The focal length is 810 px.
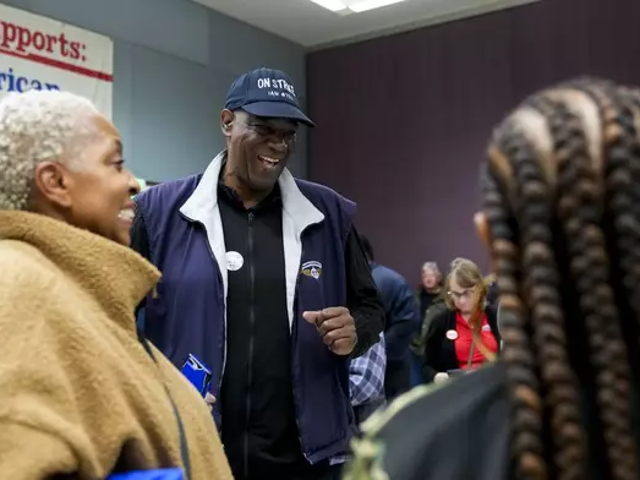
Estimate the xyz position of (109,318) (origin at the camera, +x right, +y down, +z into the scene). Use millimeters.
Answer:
(-363, 136, 1392)

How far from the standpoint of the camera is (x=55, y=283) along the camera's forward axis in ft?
4.22

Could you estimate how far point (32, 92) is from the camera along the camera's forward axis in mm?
1442

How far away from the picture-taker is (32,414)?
116 centimetres

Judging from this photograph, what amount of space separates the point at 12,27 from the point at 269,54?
2672mm

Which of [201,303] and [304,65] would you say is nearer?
[201,303]

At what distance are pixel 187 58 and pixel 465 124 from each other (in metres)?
2.37

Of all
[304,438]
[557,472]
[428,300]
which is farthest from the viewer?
[428,300]

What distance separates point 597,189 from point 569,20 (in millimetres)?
6105

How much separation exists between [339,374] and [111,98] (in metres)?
4.00

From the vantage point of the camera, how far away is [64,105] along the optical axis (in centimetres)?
144

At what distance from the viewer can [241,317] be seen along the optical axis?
2020 millimetres

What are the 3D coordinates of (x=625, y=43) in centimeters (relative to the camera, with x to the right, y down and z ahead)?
(232, -149, 612)

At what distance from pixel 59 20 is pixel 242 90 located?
350 centimetres

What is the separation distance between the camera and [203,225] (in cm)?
206

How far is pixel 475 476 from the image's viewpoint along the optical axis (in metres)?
0.77

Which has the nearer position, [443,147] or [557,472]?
[557,472]

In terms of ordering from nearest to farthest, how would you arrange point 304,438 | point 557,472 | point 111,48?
point 557,472 → point 304,438 → point 111,48

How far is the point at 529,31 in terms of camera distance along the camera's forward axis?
6.53 meters

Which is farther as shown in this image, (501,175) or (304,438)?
(304,438)

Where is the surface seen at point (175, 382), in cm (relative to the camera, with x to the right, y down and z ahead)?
(-27, 26, 150)

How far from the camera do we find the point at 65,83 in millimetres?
5230

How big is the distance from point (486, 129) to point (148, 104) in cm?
273
